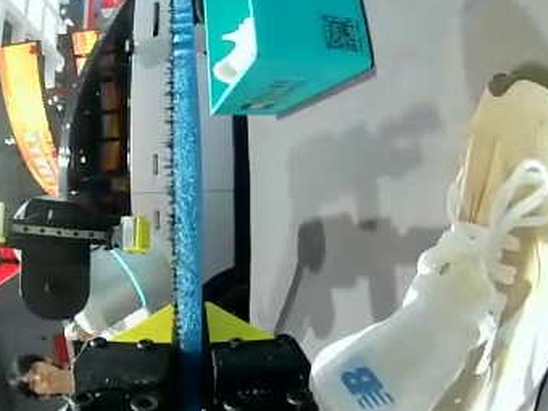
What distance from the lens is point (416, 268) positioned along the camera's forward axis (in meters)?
0.316

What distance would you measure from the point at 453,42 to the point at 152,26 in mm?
2710

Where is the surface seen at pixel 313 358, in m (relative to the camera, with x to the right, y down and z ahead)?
(0.080, 0.263, 0.551)

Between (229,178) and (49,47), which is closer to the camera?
(229,178)

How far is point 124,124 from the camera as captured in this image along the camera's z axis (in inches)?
96.09

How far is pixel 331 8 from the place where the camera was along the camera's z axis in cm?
33.0

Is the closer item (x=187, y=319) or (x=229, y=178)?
(x=187, y=319)

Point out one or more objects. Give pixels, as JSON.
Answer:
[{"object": "insole", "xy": [184, 103]}, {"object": "shoe", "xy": [524, 279]}]

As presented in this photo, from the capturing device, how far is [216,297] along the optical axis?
2658mm

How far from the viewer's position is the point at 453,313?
145 millimetres

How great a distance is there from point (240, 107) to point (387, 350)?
513 mm

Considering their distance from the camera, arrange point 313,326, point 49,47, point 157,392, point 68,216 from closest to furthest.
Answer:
1. point 157,392
2. point 68,216
3. point 313,326
4. point 49,47

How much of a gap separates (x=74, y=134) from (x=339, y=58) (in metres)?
2.538

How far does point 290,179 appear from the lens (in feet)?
2.148

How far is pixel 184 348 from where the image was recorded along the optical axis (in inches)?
3.39

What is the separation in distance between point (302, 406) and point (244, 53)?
0.521 m

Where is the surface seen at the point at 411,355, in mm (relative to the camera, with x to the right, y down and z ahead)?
(67, 68, 139)

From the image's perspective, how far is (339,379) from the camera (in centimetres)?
14.0
